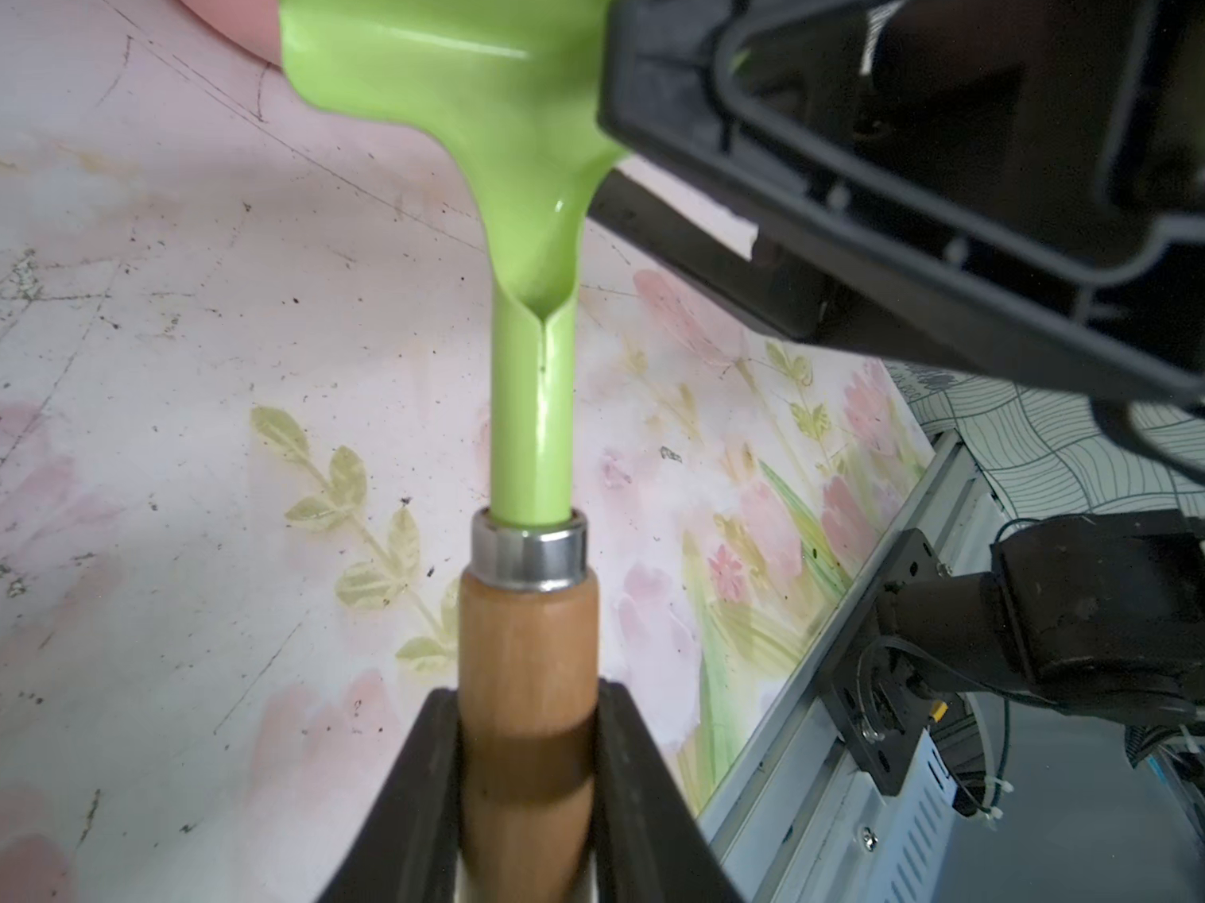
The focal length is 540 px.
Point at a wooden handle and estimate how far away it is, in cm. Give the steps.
Location: (527, 692)
Edges: (463, 737), (593, 737)
Span in the image = 593 − 463 = 130 px
Real span ≈ 1.7 cm
Distance from the camera = focal length × real span / span in the image = 540 × 1.7 / 130 = 7.1 cm
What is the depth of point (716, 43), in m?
0.061
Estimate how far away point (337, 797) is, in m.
0.172
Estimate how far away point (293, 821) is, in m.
0.164
